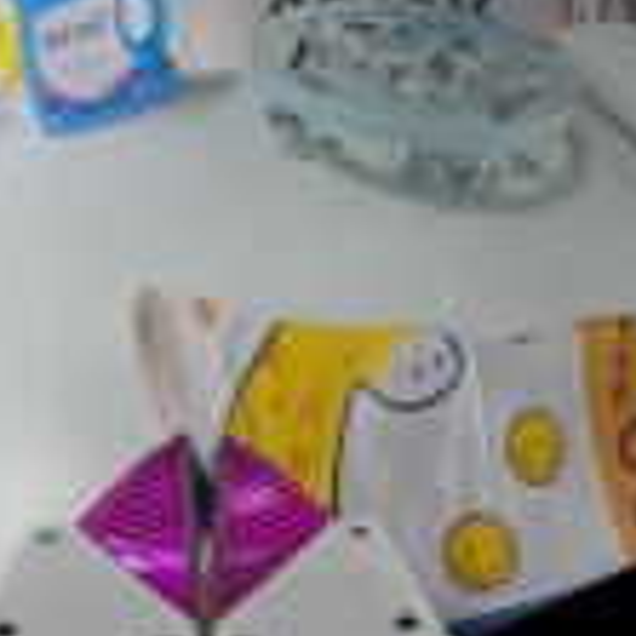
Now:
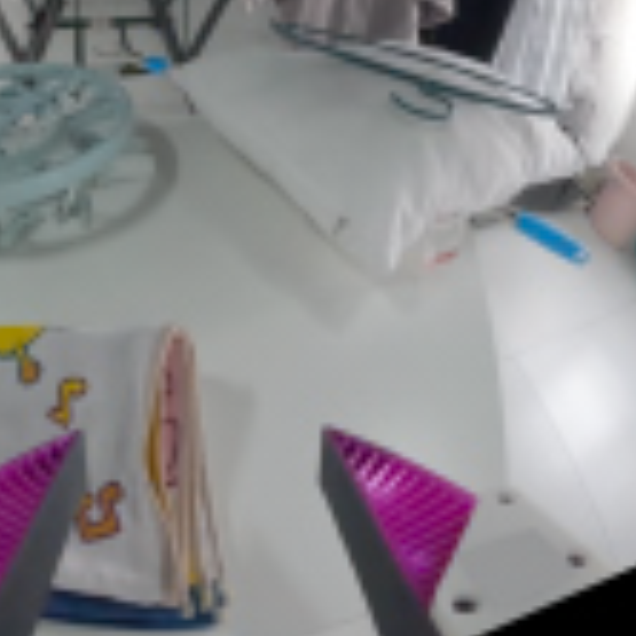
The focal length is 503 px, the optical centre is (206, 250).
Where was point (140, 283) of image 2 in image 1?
[615, 246]
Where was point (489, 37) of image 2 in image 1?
out of view
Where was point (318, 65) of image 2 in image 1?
out of view
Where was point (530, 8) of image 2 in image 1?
out of view
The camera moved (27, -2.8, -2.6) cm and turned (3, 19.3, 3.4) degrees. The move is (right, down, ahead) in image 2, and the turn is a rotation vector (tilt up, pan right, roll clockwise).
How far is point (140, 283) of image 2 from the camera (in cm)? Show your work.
Same point in image 1: (615, 246)
Lens distortion: too large to triangulate
Estimated depth ≈ 42.6 cm
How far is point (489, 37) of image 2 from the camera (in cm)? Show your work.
Same point in image 1: out of view, so can't triangulate
Estimated depth ≈ 114.1 cm
